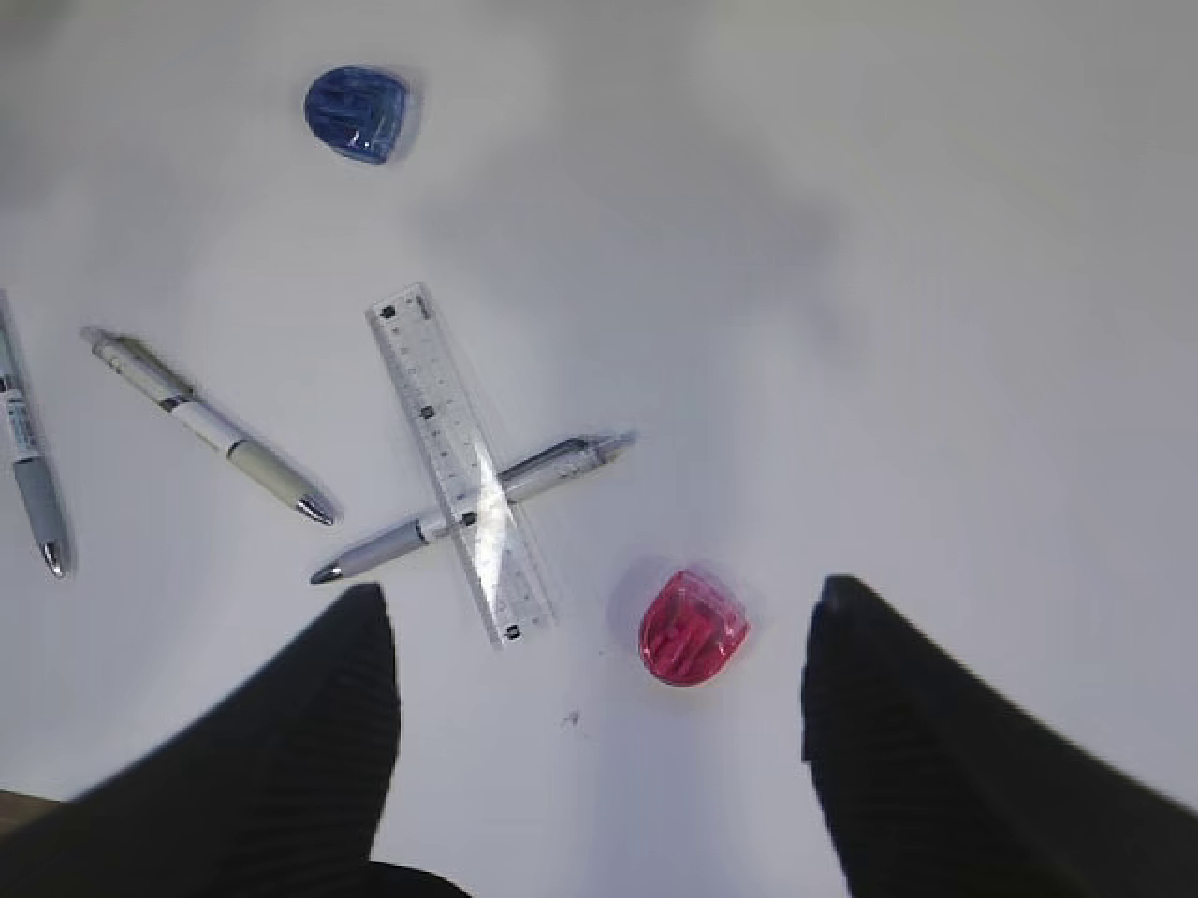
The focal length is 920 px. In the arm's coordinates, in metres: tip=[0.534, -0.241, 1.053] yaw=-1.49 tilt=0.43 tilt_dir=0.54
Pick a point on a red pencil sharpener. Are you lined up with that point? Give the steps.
Red pencil sharpener: pixel (693, 627)
Going straight down, the gripper lands at: (707, 450)
Error right in the image ≈ -0.005 m
Error up in the image ≈ -0.069 m
Image right, in the arm's axes = (cos(yaw), sin(yaw)) = (cos(-1.49), sin(-1.49)) = (0.081, -0.997)
Image up, in the arm's axes = (-sin(yaw), cos(yaw)) = (0.997, 0.081)
Move = error right × image right + error up × image up = -0.005 × (0.081, -0.997) + (-0.069) × (0.997, 0.081) = (-0.069, -0.001) m
New position = tip + move = (0.534, -0.241) + (-0.069, -0.001) = (0.465, -0.242) m
Distance to move = √((-0.069)² + (-0.001)²) = 0.069 m
Lined up (within 0.02 m)? 0.069 ≥ 0.02, so no
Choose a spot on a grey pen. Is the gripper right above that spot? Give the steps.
Grey pen: pixel (575, 457)
Going straight down, the gripper lands at: (707, 450)
Error right in the image ≈ -0.054 m
Error up in the image ≈ -0.004 m
Image right, in the arm's axes = (cos(yaw), sin(yaw)) = (cos(-1.49), sin(-1.49)) = (0.081, -0.997)
Image up, in the arm's axes = (-sin(yaw), cos(yaw)) = (0.997, 0.081)
Move = error right × image right + error up × image up = -0.054 × (0.081, -0.997) + (-0.004) × (0.997, 0.081) = (-0.008, 0.054) m
New position = tip + move = (0.534, -0.241) + (-0.008, 0.054) = (0.526, -0.187) m
Distance to move = √((-0.008)² + 0.054²) = 0.055 m
Lined up (within 0.02 m)? 0.055 ≥ 0.02, so no
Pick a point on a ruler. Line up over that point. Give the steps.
Ruler: pixel (493, 547)
Going straight down, the gripper lands at: (707, 450)
Error right in the image ≈ -0.090 m
Error up in the image ≈ -0.042 m
Image right, in the arm's axes = (cos(yaw), sin(yaw)) = (cos(-1.49), sin(-1.49)) = (0.081, -0.997)
Image up, in the arm's axes = (-sin(yaw), cos(yaw)) = (0.997, 0.081)
Move = error right × image right + error up × image up = -0.090 × (0.081, -0.997) + (-0.042) × (0.997, 0.081) = (-0.049, 0.086) m
New position = tip + move = (0.534, -0.241) + (-0.049, 0.086) = (0.485, -0.155) m
Distance to move = √((-0.049)² + 0.086²) = 0.099 m
Already lined up (within 0.02 m)? 0.099 ≥ 0.02, so no
